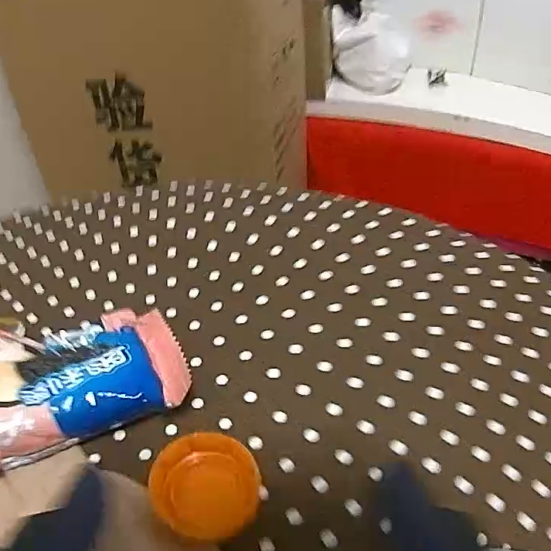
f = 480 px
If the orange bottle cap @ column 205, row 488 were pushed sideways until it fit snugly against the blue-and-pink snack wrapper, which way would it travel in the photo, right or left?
Left
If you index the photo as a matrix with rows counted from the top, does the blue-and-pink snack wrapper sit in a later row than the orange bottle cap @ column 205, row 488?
No
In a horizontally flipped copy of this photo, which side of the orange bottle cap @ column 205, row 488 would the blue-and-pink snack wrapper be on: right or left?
Right
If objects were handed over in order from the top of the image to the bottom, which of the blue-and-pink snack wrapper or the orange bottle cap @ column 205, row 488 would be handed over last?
The orange bottle cap
